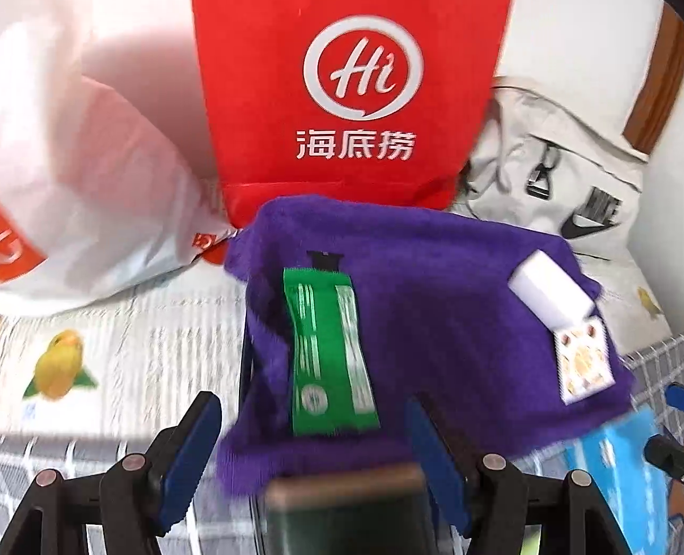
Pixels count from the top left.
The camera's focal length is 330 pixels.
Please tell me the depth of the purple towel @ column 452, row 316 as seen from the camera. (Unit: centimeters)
26.4 centimetres
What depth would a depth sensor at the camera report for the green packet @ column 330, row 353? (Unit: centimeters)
21.9 centimetres
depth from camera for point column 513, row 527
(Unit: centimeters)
4.7 centimetres
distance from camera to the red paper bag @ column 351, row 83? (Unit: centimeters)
20.6 centimetres
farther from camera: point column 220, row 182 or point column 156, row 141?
point column 220, row 182
